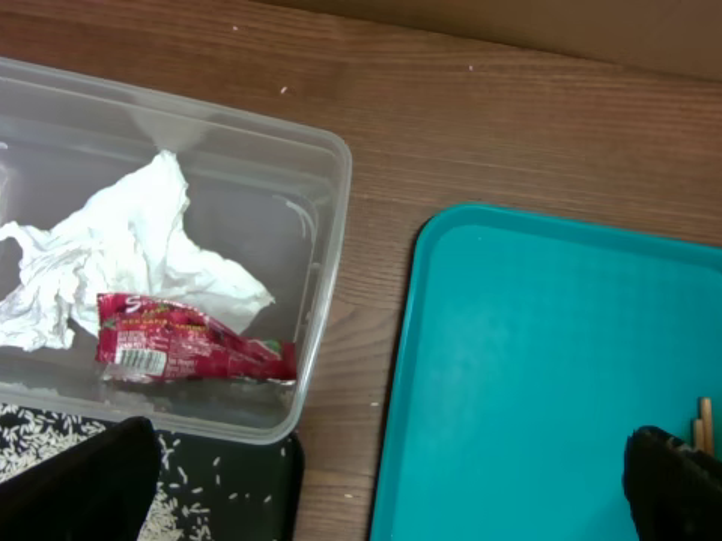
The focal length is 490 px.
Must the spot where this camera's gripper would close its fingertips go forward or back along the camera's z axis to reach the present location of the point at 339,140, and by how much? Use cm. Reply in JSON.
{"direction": "forward", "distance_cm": 20.0}

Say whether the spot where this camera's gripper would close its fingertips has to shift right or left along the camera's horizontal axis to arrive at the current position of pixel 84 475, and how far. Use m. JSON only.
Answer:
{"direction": "left", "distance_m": 0.047}

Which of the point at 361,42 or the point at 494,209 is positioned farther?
the point at 361,42

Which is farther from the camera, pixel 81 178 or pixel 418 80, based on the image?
pixel 418 80

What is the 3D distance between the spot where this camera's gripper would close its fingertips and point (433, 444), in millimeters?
287

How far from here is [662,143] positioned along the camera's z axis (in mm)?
421

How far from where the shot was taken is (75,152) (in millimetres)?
385

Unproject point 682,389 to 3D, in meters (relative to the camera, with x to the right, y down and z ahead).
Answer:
(0.261, 0.097, 0.377)

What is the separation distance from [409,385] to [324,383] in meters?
0.064

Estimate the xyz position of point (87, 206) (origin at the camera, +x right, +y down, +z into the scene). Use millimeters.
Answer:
(-192, -45, 356)

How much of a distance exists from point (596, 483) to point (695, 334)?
0.150 metres

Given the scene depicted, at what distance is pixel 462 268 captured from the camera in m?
0.388

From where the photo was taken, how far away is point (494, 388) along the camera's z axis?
371 mm

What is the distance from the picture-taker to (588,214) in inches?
15.93

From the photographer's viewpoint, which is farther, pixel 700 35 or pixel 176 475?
pixel 700 35

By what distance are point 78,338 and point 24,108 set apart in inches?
6.48

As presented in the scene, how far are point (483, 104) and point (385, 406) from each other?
0.877ft

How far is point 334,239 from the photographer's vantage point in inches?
11.63

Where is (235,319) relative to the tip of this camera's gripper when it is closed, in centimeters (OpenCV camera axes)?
(-9.4, 0.1, 26.0)

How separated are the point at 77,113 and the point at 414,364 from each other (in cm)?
29.2

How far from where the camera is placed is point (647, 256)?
15.61 inches

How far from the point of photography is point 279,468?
352mm

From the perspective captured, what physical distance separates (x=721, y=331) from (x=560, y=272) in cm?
14.8

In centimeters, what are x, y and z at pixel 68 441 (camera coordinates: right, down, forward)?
(-20.2, 11.9, 35.0)

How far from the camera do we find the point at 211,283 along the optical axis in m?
0.352
